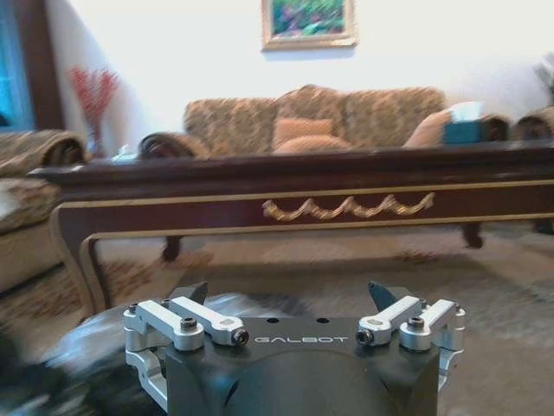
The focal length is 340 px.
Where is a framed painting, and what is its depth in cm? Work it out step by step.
Location: (295, 23)
Endpoints: (263, 25), (354, 23)
Size in the image = √((354 − 263)² + (25 − 23)²) = 91 px
Physical size ≈ 75.9 cm
Depth = focal length × physical size / size in the image = 340 × 75.9 / 91 = 283.6 cm
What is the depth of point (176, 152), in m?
2.11
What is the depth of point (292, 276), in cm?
142.7
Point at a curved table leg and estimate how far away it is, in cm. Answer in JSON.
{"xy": [472, 236], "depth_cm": 166.5}
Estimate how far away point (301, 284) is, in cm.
133.7
